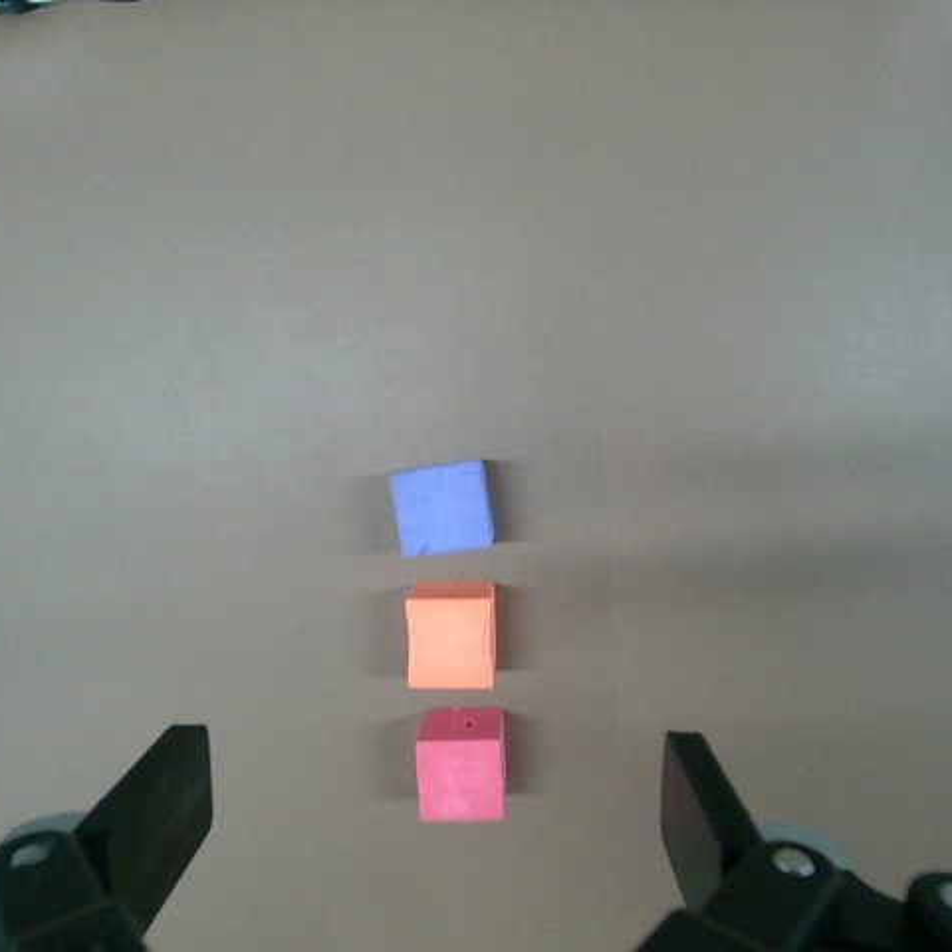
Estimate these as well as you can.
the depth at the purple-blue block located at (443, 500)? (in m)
0.524 m
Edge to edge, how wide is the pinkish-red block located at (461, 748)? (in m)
0.062 m
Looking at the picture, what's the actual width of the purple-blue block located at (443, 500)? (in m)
0.062 m
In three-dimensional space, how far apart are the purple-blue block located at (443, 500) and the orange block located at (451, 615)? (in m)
0.081 m
